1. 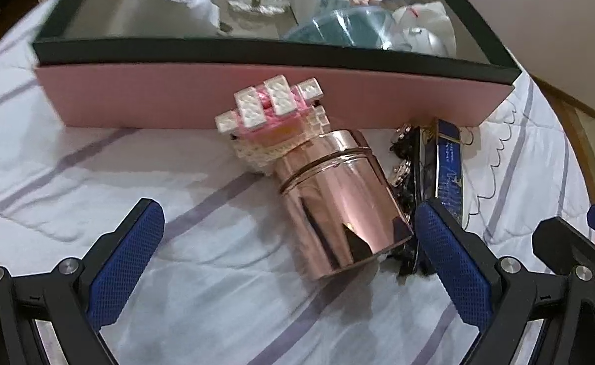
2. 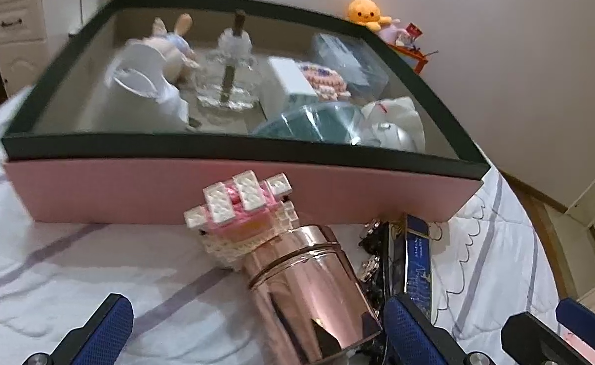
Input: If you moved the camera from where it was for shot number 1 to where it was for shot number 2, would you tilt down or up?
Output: Up.
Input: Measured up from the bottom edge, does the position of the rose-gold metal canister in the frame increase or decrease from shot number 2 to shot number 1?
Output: Increase.
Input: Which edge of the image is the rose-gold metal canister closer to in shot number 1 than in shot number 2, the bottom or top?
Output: Top.
